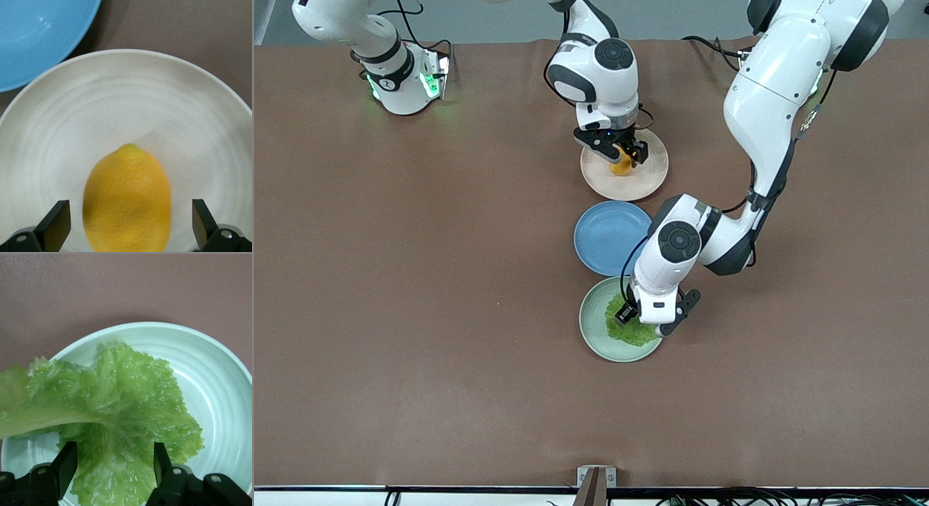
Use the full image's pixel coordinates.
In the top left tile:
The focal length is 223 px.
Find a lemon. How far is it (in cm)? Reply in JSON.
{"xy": [127, 206], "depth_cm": 13.8}
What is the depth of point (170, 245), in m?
0.19
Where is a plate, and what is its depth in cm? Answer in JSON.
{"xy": [224, 141], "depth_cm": 16.6}
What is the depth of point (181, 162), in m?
0.18
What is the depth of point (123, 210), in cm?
13.8
